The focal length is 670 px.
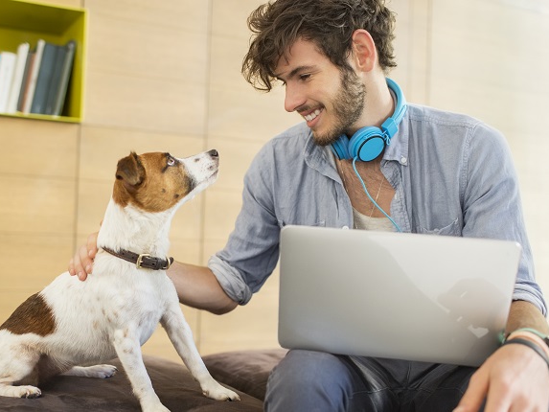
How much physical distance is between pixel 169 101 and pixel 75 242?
0.91 meters

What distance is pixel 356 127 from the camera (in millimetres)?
1817

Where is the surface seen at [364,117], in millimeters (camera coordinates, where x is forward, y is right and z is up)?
(1822, 242, 239)

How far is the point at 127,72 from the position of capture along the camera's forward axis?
3.50 metres

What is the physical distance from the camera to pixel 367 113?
183cm

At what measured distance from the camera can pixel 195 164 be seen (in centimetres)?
182

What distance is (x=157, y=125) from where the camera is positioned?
11.7 ft

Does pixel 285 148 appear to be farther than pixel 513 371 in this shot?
Yes

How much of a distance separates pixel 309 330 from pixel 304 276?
0.11m

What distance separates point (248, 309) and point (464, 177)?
2321 mm

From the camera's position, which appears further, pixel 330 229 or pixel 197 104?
pixel 197 104

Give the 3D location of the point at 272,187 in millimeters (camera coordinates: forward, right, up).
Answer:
(1885, -6, 52)

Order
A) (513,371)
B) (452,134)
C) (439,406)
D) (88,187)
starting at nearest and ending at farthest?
1. (513,371)
2. (439,406)
3. (452,134)
4. (88,187)

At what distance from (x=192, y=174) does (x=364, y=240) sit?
0.75 metres

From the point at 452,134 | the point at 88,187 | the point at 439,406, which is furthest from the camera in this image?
the point at 88,187

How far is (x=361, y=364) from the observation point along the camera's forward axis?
1.41m

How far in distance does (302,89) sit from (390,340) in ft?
2.74

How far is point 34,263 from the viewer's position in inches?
129

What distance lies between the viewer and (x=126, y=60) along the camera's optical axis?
350cm

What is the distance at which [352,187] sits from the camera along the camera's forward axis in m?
1.80

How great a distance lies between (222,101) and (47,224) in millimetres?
1182

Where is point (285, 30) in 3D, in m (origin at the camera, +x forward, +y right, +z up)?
(1.80, 0.03, 0.47)
